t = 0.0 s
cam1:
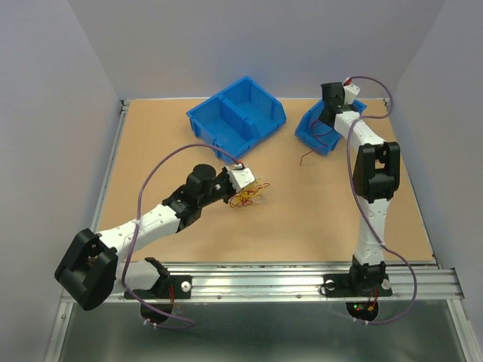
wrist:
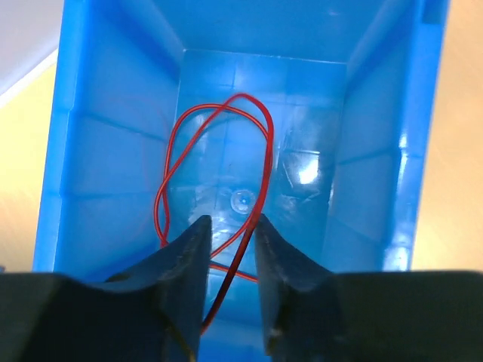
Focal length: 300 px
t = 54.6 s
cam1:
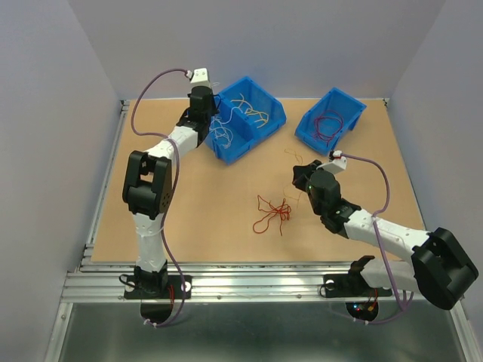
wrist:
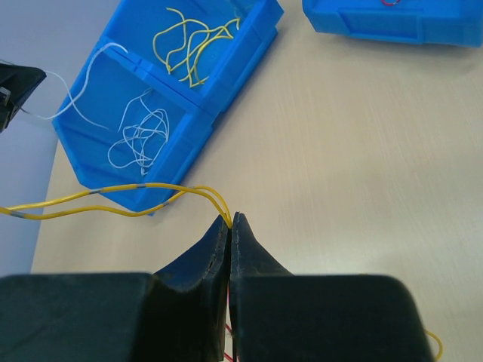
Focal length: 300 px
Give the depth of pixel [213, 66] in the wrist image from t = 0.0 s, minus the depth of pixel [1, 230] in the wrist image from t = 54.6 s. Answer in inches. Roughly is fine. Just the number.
-16

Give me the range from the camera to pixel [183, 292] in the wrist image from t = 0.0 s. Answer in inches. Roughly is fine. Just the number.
3

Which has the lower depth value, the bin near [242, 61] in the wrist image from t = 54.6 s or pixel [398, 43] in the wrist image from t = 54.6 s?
pixel [398, 43] in the wrist image from t = 54.6 s

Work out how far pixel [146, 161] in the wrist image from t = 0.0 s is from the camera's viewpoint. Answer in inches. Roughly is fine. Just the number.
8

